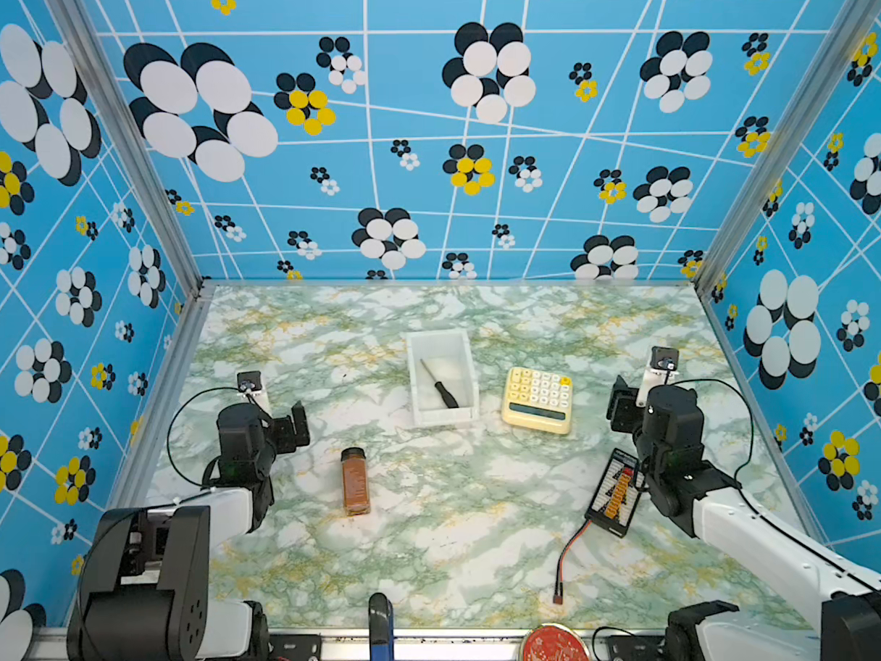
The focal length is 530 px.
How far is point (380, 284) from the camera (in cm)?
124.7
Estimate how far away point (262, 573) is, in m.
0.83
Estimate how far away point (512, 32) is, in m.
0.86
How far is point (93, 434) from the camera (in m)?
0.91
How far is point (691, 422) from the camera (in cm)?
63.6
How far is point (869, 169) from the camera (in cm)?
81.1
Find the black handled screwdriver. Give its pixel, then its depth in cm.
(448, 398), 101.6 cm
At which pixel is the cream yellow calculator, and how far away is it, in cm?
(540, 402), 100.1 cm
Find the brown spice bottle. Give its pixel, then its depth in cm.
(355, 466), 90.6 cm
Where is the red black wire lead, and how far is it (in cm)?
(559, 595), 80.8 cm
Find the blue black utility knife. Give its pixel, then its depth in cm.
(380, 611), 75.9 cm
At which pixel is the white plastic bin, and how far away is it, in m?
(443, 391), 1.033 m
